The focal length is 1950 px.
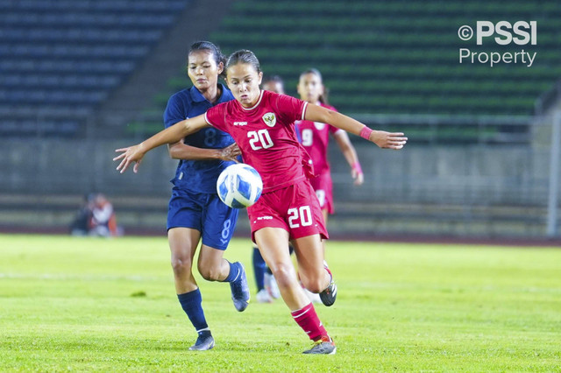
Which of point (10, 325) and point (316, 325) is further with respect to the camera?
point (10, 325)

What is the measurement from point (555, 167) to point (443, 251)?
8532 mm

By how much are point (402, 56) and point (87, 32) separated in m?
11.6

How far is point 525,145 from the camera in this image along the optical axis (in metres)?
51.7

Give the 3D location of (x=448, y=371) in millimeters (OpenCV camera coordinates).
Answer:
(1009, 1115, 11711)

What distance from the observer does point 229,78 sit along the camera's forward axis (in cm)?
1363

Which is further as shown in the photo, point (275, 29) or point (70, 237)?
point (275, 29)

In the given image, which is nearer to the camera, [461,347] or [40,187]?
[461,347]

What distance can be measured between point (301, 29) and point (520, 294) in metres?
41.9

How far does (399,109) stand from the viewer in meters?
60.2

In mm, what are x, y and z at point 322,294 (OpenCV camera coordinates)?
(320, 833, 14992)

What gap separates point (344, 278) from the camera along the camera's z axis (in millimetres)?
29062

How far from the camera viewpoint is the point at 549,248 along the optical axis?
1871 inches

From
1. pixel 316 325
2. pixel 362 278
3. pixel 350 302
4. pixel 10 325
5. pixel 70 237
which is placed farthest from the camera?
pixel 70 237

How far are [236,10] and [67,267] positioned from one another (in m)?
37.5

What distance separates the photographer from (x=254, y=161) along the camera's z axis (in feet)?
45.7

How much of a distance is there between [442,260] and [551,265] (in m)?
2.87

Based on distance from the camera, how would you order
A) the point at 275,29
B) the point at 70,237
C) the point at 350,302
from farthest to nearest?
the point at 275,29 → the point at 70,237 → the point at 350,302

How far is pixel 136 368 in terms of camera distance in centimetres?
1140

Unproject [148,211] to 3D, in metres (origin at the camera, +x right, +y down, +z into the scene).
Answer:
(-3.80, 0.72, 56.09)

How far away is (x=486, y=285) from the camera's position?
27531 mm

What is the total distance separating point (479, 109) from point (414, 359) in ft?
155

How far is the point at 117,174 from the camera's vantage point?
5619cm
